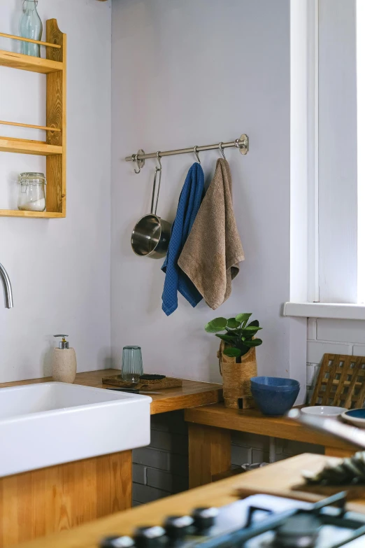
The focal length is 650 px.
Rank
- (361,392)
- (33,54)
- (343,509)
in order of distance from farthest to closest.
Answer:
1. (33,54)
2. (361,392)
3. (343,509)

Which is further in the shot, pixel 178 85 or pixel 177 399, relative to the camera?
pixel 178 85

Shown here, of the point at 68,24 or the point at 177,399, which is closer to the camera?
the point at 177,399

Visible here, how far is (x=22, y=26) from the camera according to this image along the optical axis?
7.59 ft

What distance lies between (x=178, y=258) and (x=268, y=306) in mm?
349

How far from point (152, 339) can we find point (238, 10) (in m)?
1.25

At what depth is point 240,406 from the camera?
2072mm

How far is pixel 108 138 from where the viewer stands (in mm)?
2707

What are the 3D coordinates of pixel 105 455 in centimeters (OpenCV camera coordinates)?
(-22, 51, 181)

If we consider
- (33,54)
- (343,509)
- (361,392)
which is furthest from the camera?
(33,54)

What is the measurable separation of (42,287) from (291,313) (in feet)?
3.12

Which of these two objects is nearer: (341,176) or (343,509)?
(343,509)

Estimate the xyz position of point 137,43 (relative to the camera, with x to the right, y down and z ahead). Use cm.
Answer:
(-18, -93, 262)

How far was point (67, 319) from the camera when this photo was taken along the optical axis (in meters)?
2.53

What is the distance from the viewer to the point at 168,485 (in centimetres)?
250

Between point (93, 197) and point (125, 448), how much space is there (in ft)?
3.87

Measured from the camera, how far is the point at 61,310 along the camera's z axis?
2502 millimetres

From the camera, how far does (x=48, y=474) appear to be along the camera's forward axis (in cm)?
167

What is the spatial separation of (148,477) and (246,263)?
98cm

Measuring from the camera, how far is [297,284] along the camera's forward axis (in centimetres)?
215

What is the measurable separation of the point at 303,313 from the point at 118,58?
136 centimetres

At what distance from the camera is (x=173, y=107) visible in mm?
2477

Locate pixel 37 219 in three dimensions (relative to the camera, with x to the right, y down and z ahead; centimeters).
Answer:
(-54, -20, 241)
